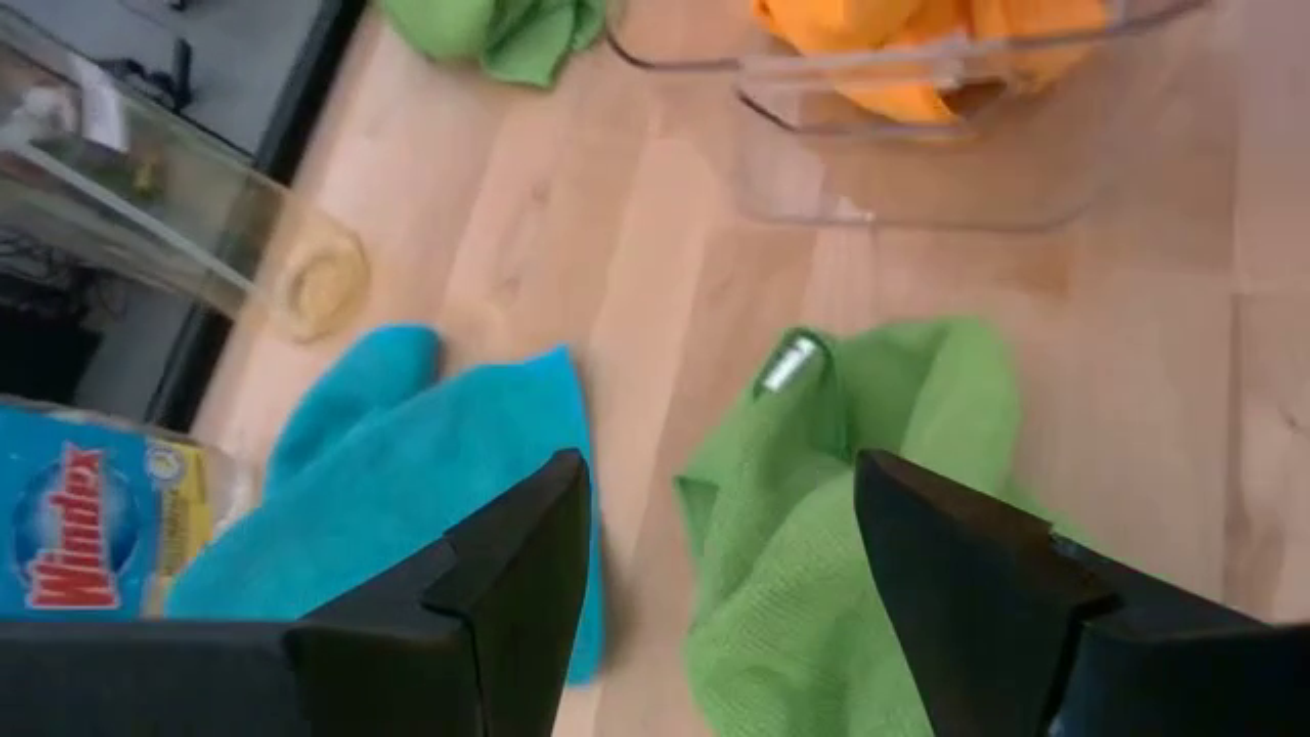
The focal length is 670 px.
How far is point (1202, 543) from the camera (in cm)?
19.8
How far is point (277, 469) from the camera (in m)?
0.284
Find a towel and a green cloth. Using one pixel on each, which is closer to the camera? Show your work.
Towel: at (402, 451), depth ≈ 27.6 cm
Green cloth: at (520, 33), depth ≈ 37.7 cm
Compare the depths: 27.6 < 37.7
Closer to the camera: towel
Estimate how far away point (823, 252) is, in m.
0.276
